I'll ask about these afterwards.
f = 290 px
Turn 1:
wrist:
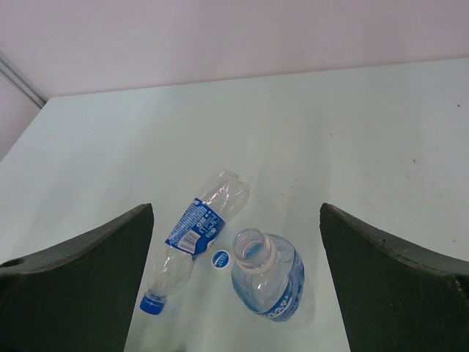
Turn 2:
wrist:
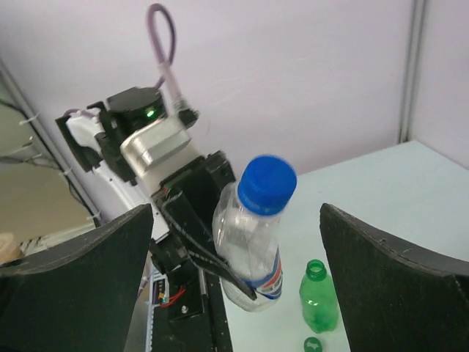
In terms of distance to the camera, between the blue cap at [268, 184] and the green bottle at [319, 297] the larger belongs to the green bottle.
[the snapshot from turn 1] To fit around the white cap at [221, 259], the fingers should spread 2.7 centimeters.
